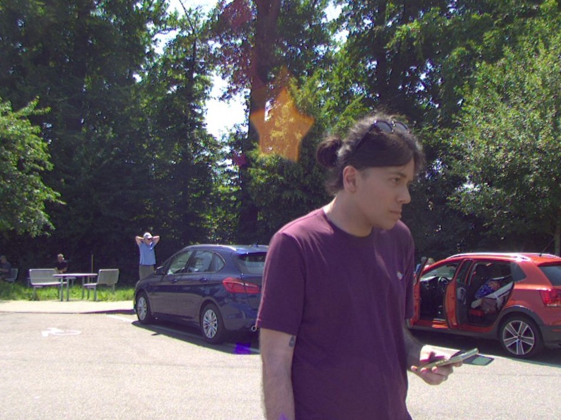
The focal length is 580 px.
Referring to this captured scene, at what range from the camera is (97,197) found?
26974mm

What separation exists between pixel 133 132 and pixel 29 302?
54.8ft

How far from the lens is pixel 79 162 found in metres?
25.2

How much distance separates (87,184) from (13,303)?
11.6 metres

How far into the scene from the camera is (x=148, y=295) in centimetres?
1097

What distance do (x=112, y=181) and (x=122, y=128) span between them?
435cm

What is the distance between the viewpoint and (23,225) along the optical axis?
18048mm

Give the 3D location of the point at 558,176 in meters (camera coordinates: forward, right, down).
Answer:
(17.63, 8.03, -0.90)

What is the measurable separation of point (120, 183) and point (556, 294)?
21.8 metres

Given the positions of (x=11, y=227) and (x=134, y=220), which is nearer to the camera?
(x=11, y=227)

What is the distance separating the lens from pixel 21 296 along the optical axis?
1621cm

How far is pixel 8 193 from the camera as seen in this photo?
1740 centimetres

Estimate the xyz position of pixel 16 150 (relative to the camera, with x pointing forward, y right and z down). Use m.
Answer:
(18.29, -8.60, -1.85)

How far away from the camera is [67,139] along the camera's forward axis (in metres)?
25.9

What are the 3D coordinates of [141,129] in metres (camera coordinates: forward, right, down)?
(28.31, -6.90, -3.81)

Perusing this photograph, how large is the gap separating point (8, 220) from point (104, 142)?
36.8ft

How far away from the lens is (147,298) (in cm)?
1107

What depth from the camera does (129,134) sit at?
29947 mm
